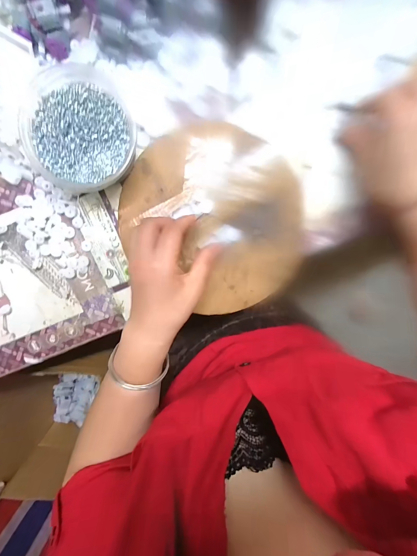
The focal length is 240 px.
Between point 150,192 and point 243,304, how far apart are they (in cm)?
18.1

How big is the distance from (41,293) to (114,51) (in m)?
0.288

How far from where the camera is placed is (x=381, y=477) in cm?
14.8

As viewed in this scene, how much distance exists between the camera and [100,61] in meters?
0.260

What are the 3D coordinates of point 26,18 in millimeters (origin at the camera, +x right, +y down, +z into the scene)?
(-182, -260, 239)

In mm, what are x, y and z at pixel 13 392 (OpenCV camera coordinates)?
(-386, 227, 472)

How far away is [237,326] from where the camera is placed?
39.3 centimetres

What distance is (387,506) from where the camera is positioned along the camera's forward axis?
139 millimetres

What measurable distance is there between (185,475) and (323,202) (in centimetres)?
32.3

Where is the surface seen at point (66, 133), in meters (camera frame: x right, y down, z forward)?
(-0.141, -0.144, 0.237)

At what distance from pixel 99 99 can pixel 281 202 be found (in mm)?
222

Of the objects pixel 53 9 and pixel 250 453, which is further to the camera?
pixel 53 9

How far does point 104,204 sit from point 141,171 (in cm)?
6.1

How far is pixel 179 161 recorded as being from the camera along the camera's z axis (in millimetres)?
287

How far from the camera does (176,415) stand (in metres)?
0.234

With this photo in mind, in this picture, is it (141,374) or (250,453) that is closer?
(250,453)

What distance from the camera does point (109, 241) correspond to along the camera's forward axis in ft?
0.966

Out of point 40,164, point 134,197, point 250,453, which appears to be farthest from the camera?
point 134,197

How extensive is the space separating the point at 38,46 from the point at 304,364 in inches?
16.88

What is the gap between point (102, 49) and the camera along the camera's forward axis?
25.5 centimetres

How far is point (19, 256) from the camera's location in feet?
0.959

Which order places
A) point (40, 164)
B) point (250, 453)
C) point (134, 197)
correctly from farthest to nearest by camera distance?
point (134, 197) → point (40, 164) → point (250, 453)

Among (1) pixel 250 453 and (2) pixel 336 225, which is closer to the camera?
(1) pixel 250 453
